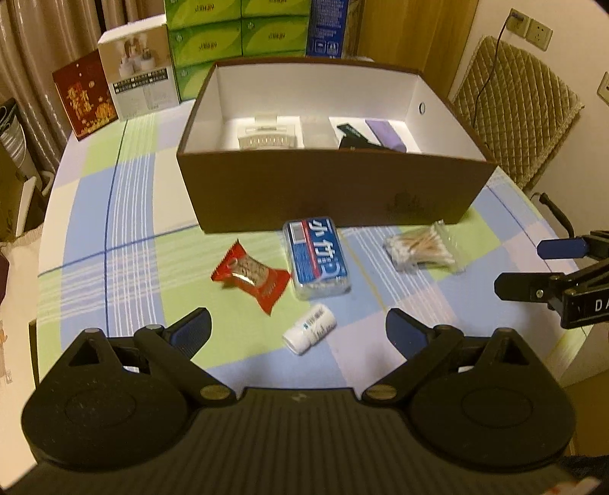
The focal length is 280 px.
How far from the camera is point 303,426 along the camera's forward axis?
0.165ft

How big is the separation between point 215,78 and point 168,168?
6.13 inches

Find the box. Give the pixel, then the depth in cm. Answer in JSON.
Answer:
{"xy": [327, 190], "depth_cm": 28.0}

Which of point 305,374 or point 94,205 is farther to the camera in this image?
point 94,205

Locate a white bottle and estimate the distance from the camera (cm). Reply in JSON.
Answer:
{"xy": [310, 333], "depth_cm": 24.1}

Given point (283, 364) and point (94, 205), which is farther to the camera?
point (94, 205)

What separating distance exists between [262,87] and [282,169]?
0.245 meters

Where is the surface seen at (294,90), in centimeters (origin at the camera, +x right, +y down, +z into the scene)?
(-0.7, -24.9, 41.8)

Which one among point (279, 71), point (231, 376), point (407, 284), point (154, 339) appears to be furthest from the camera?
point (279, 71)

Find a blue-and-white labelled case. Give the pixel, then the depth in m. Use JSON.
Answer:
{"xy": [318, 259], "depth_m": 0.280}

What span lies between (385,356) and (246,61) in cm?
43.7

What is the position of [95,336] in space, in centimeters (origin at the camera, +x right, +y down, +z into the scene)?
(-6.9, 3.2, 7.5)

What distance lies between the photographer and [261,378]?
0.240 m

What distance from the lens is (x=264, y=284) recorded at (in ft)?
0.893

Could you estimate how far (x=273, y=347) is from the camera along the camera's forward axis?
0.846 ft

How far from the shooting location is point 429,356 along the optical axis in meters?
0.073

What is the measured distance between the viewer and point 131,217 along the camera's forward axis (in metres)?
0.331

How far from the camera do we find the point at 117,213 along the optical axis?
333 mm

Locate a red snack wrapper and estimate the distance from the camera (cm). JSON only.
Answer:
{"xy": [251, 276], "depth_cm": 26.8}

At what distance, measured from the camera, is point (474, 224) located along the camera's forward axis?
355 millimetres

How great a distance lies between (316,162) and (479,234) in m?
0.267
